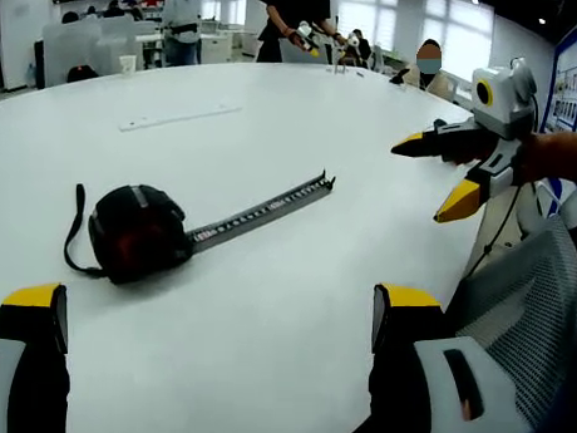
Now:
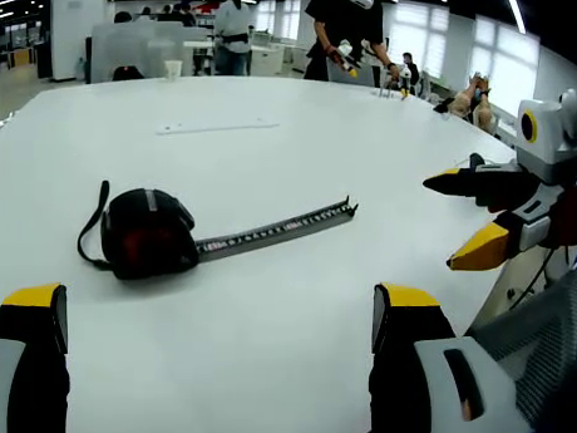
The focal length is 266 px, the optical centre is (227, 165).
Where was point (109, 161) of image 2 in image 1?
[79, 164]
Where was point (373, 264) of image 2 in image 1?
[358, 232]
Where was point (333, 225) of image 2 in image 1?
[314, 199]
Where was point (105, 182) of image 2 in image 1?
[80, 186]
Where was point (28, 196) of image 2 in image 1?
[1, 212]
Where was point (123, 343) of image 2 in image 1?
[134, 350]
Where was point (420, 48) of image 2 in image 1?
[371, 24]
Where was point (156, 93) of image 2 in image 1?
[114, 90]
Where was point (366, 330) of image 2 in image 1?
[367, 294]
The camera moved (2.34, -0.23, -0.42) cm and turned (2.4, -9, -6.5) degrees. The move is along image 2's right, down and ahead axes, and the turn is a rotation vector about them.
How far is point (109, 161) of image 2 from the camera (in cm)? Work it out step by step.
Match in image 1: (79, 164)
Lens distortion: too large to triangulate
Estimated depth ≈ 44.0 cm
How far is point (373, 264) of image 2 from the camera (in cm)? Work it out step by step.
Match in image 1: (358, 232)
Lens distortion: too large to triangulate
Estimated depth ≈ 27.0 cm
